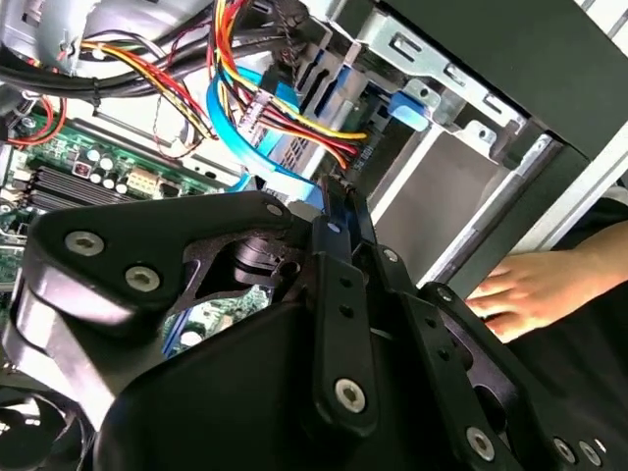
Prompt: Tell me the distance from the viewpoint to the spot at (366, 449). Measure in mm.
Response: 65 mm

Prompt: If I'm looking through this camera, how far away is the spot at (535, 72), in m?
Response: 0.143 m

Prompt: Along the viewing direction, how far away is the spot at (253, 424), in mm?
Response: 61 mm

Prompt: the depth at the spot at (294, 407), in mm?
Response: 67 mm

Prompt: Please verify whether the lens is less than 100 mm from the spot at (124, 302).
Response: yes

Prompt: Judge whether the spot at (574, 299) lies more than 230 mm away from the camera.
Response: yes

